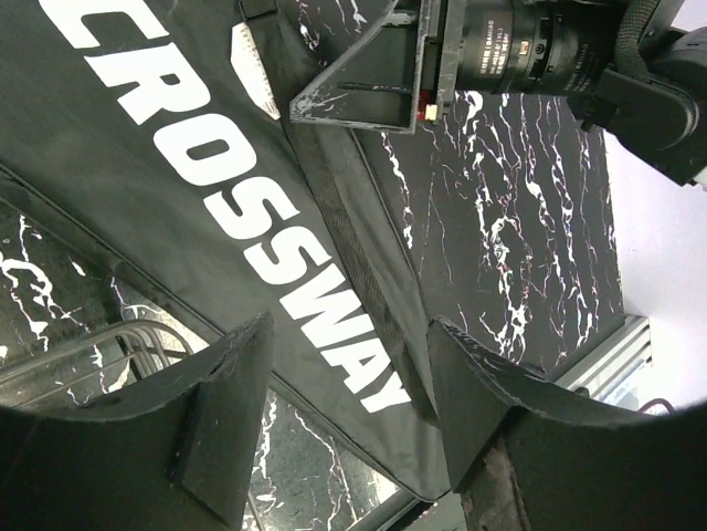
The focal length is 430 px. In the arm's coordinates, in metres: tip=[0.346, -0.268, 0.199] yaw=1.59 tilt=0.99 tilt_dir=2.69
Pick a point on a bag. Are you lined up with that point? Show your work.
Bag: at (234, 212)
Spot straight below the gripper: (207, 291)
Offset right in the image ≈ 0.013 m
Offset up in the image ≈ 0.053 m
Image right, in the arm's axes = (cos(yaw), sin(yaw)) = (cos(1.59), sin(1.59)) = (-0.019, 1.000)
Image up, in the arm's axes = (-sin(yaw), cos(yaw)) = (-1.000, -0.019)
Move = offset right * image right + offset up * image up = 0.013 * (-0.019, 1.000) + 0.053 * (-1.000, -0.019) = (-0.053, 0.012) m
Target = tip + move = (0.346, -0.268) + (-0.053, 0.012) = (0.293, -0.256) m
Distance to move = sqrt((-0.053)^2 + 0.012^2) = 0.054 m
Lined up (within 0.02 m)? 0.054 >= 0.02, so no
